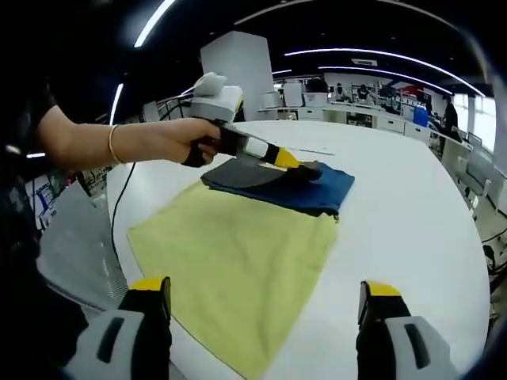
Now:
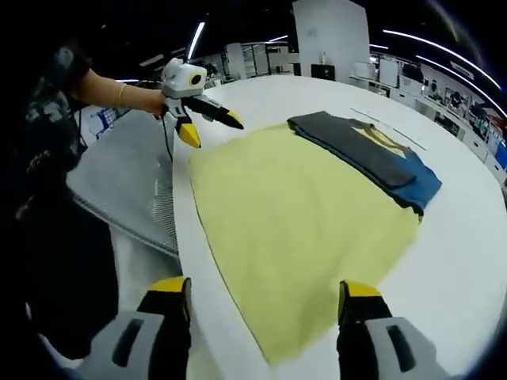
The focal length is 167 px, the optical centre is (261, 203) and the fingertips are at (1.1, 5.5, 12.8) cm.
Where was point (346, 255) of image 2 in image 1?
[274, 275]
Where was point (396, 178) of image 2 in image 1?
[305, 194]
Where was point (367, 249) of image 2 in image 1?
[292, 264]
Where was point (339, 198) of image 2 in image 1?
[255, 232]
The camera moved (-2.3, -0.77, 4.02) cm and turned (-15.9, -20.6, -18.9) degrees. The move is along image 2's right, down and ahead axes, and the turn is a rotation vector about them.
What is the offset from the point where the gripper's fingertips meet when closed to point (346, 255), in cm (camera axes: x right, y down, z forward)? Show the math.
Match in image 1: (274, 275)
Lens distortion: too large to triangulate
Estimated depth ≈ 14.6 cm
Right of the camera ≈ 8.5 cm
Down from the camera ≈ 5.1 cm
Offset = (right, down, depth) − fingertips = (8.5, 5.1, 14.6) − (1.1, 5.5, 12.8) = (7.4, -0.4, 1.8) cm
Is that point where the fingertips would close? no
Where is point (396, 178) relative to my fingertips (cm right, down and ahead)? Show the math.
Match in image 1: (305, 194)
Lens distortion: too large to triangulate
Estimated depth ≈ 20.1 cm
Right of the camera ≈ 21.5 cm
Down from the camera ≈ -4.1 cm
Offset = (right, down, depth) − fingertips = (21.5, -4.1, 20.1) − (1.1, 5.5, 12.8) = (20.4, -9.6, 7.3) cm
Is that point where the fingertips would close? no
